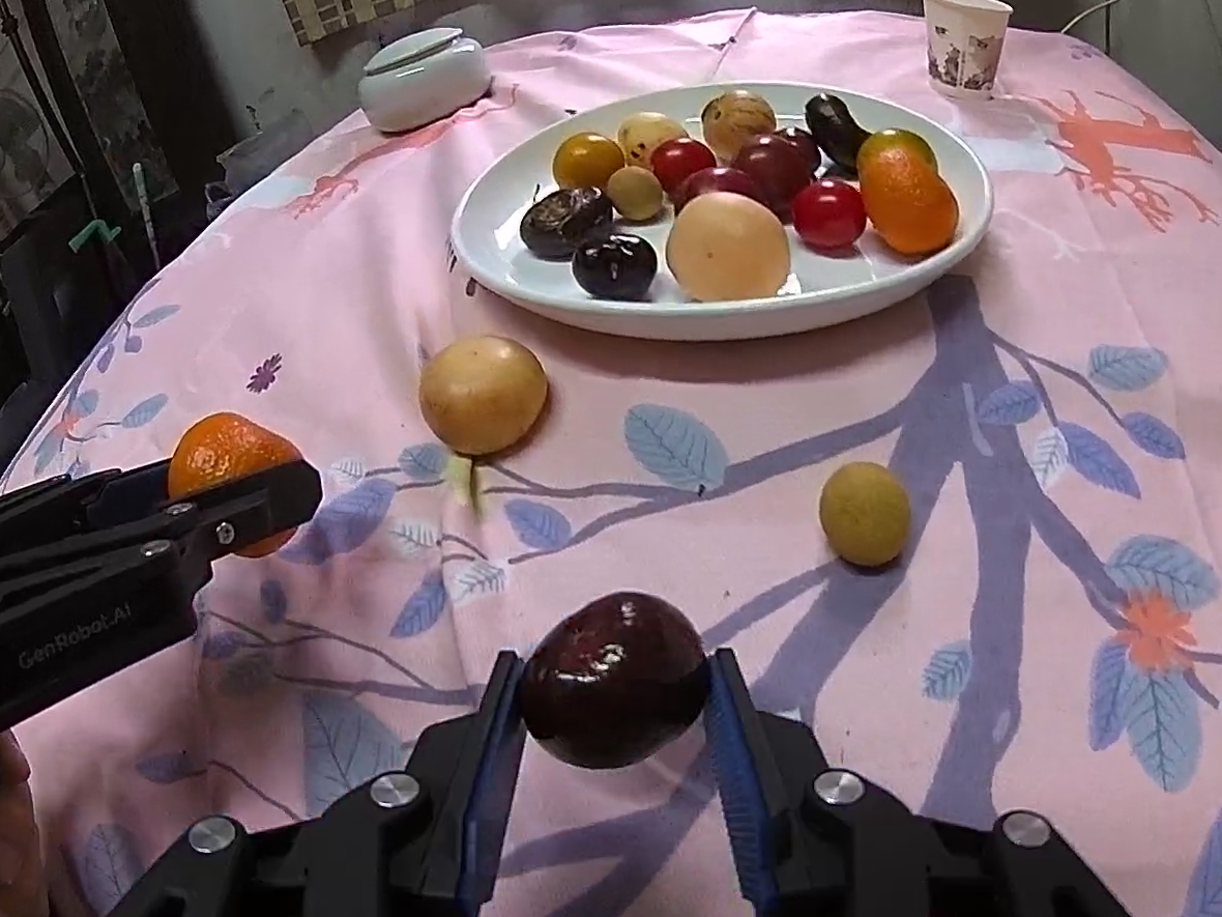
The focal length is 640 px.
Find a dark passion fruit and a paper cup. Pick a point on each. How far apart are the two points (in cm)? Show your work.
Dark passion fruit: pixel (613, 684), depth ≈ 10.1 cm
Paper cup: pixel (964, 25), depth ≈ 30.6 cm
Difference across the image ≈ 44.9 cm
Depth difference = 30.6 - 10.1 = 20.5 cm
Distance = sqrt(difference across the image^2 + depth difference^2) = sqrt(44.9^2 + 20.5^2) = 49.4 cm
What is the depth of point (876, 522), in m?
0.16
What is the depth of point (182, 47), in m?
1.01
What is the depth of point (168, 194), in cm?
123.8
